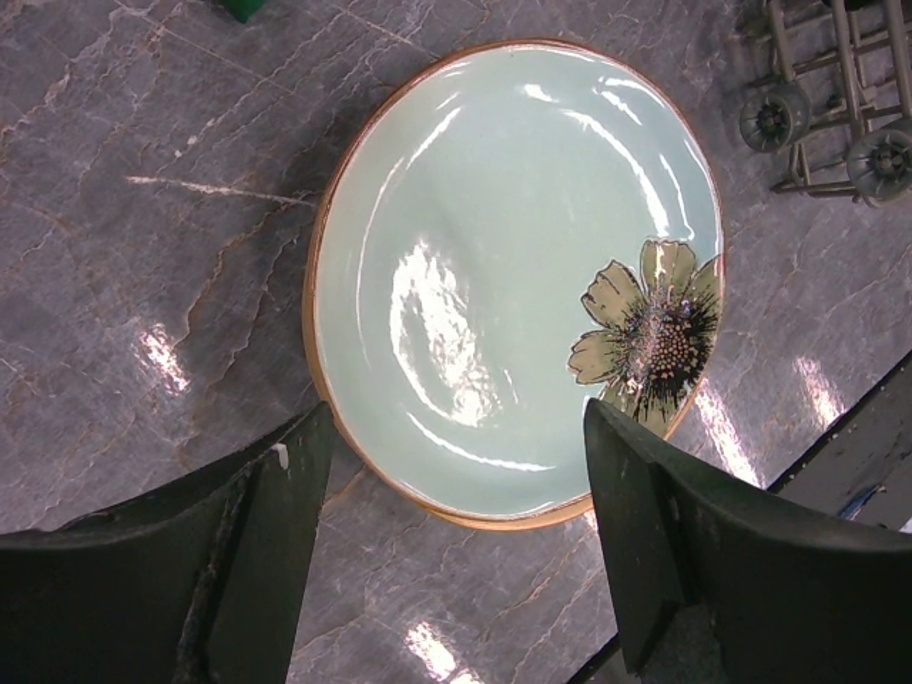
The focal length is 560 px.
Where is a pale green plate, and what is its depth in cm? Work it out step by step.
Position in the image: (517, 248)
Opposite edges: (408, 495), (622, 66)
Apparent size = √((622 - 408)² + (495 - 66)²) = 479 px
Actual size ≈ 19.3 cm
Depth = focal length × actual size / apparent size = 560 × 19.3 / 479 = 22.6 cm
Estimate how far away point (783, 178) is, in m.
0.323
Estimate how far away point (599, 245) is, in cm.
25.7
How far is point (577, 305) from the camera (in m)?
0.258
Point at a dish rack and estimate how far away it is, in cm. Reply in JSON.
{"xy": [777, 121], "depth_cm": 27.1}
